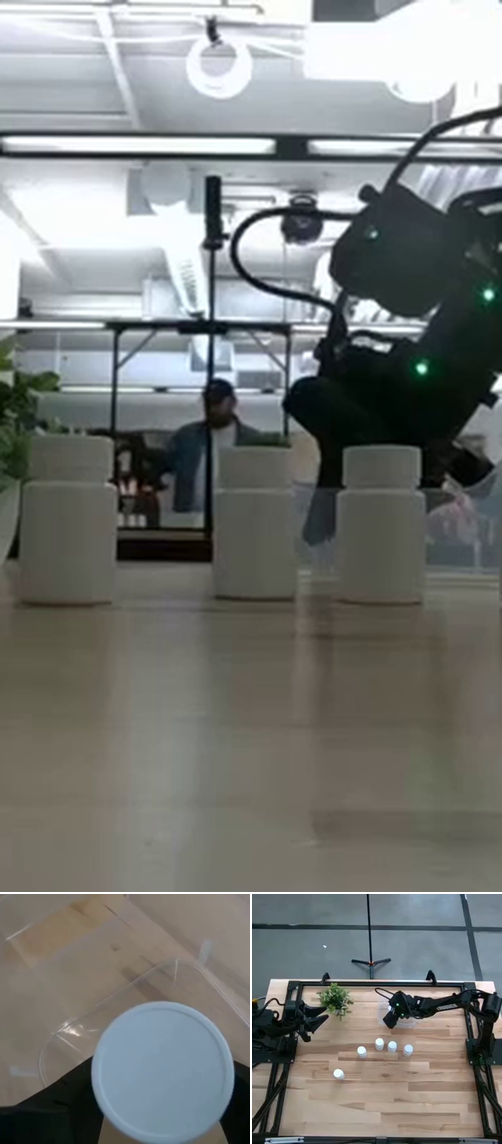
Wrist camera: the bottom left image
<question>Give me the fingertip distance to the wide cap at pixel (x=120, y=1101). (in inches)</question>
<answer>about 1.8 in</answer>
